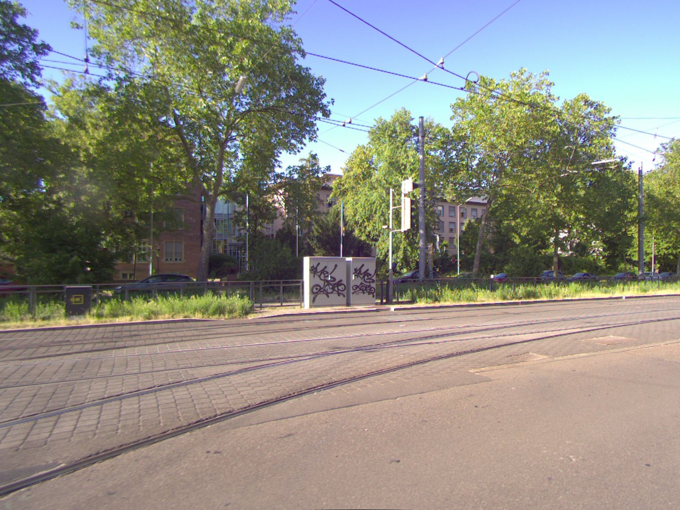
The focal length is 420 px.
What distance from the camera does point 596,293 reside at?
61.4ft

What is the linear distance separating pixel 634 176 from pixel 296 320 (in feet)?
175

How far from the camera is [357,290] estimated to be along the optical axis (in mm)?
15012

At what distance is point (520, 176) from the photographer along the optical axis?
32648 mm

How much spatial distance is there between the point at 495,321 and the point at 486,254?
4462 cm

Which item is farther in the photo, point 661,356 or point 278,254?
point 278,254

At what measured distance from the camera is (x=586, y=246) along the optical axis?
220 ft

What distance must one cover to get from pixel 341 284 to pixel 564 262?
55091mm

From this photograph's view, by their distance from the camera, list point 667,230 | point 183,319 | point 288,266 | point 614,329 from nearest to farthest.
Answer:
point 614,329, point 183,319, point 288,266, point 667,230

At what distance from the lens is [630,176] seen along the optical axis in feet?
141

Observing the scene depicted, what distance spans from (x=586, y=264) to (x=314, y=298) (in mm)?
61174

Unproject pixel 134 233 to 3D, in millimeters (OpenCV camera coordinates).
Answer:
(-16164, -1602, 34100)

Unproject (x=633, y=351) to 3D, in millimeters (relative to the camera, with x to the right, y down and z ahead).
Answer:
(5092, 1608, 6971)

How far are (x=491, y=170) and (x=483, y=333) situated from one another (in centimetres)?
2769

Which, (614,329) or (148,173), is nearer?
(614,329)

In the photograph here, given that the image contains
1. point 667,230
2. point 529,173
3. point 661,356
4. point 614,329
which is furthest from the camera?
point 667,230

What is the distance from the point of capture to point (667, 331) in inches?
342

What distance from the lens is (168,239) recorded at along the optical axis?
5527 centimetres

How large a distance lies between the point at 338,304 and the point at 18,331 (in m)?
8.33

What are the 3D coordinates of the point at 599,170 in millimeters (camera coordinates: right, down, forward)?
(23042, -7216, 35862)

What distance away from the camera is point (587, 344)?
7.41 meters

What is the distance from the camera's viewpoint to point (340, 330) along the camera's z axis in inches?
361

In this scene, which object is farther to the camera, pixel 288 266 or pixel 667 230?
pixel 667 230
